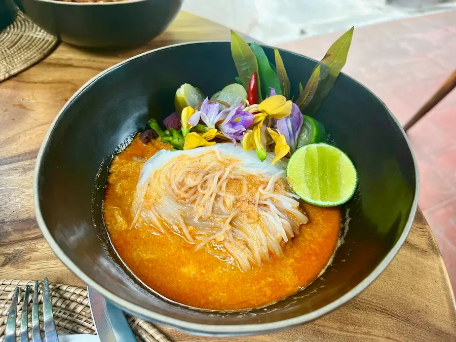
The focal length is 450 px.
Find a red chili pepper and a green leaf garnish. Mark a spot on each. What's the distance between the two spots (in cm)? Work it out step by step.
Red chili pepper: at (253, 90), depth ≈ 30.3 cm
Green leaf garnish: at (329, 71), depth ≈ 28.9 cm
Difference across the image ≈ 4.9 cm
Depth difference = 30.3 − 28.9 = 1.4 cm
Distance = √(difference across the image² + depth difference²) = √(4.9² + 1.4²) = 5.1 cm
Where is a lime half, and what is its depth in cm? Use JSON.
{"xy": [321, 175], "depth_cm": 28.0}
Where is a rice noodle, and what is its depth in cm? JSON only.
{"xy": [219, 202], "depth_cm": 27.9}
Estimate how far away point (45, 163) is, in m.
0.236
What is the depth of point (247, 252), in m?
0.266
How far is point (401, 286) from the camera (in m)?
0.249
